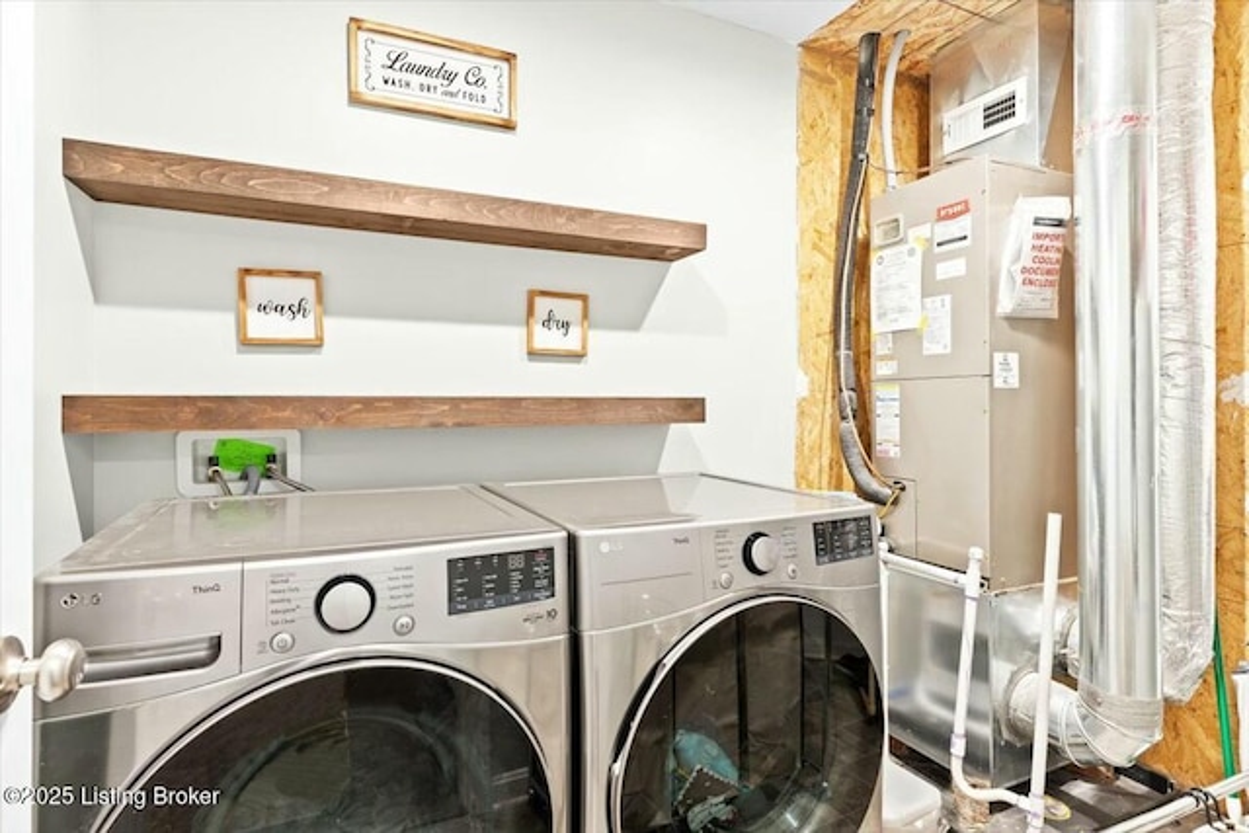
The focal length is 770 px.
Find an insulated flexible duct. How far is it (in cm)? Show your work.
Location: (846, 285)
Edges: (857, 488), (869, 32)
Size in pixels = sqrt((869 - 857)**2 + (488 - 32)**2) = 456 px
True size ~ 123.2 cm
Depth = focal length * true size / size in pixels = 770 * 123.2 / 456 = 208.0 cm
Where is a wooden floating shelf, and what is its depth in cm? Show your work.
Location: (354, 414)
Edges: (61, 414), (705, 408)
Size in pixels = sqrt((705 - 61)**2 + (414 - 408)**2) = 644 px
True size ~ 122.5 cm
Depth = focal length * true size / size in pixels = 770 * 122.5 / 644 = 146.5 cm
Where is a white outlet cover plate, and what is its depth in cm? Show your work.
Location: (209, 437)
Edges: (178, 465), (301, 453)
Size in pixels = sqrt((301 - 178)**2 + (465 - 453)**2) = 124 px
True size ~ 24.1 cm
Depth = focal length * true size / size in pixels = 770 * 24.1 / 124 = 149.7 cm
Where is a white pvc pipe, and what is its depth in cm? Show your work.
Location: (966, 689)
Edges: (968, 551), (976, 800)
Size in pixels = sqrt((976 - 968)**2 + (800 - 551)**2) = 249 px
True size ~ 55.4 cm
Depth = focal length * true size / size in pixels = 770 * 55.4 / 249 = 171.3 cm
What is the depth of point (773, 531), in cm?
129.9
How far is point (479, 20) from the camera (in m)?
1.731
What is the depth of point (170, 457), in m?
1.492
